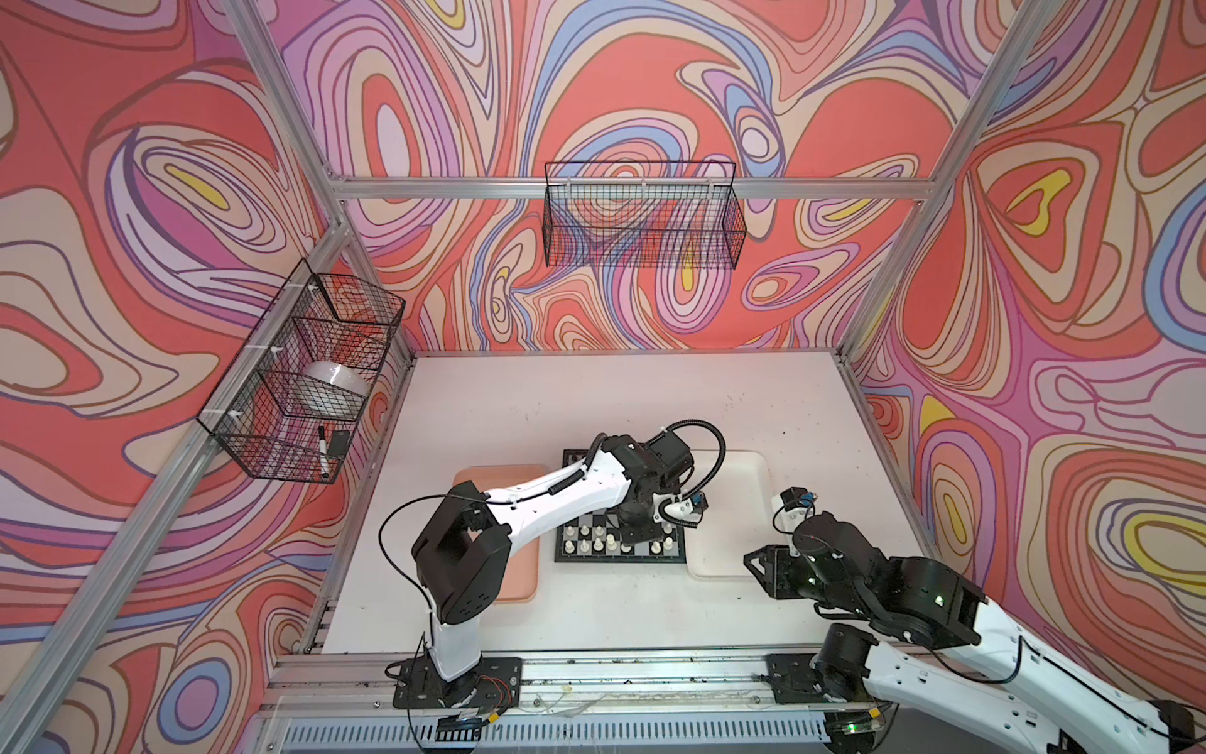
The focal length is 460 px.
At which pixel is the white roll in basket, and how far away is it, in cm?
(330, 388), 71.1 cm
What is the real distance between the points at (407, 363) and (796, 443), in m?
1.021
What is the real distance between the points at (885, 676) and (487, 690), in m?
0.583
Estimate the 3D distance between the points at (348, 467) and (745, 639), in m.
0.870
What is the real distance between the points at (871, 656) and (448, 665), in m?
0.579
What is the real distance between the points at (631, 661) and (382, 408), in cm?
82.8
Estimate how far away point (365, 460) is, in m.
1.064
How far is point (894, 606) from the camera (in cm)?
48.8
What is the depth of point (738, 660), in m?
0.786
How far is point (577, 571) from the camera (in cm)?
86.7
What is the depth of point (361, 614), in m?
0.822
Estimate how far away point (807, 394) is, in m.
1.154
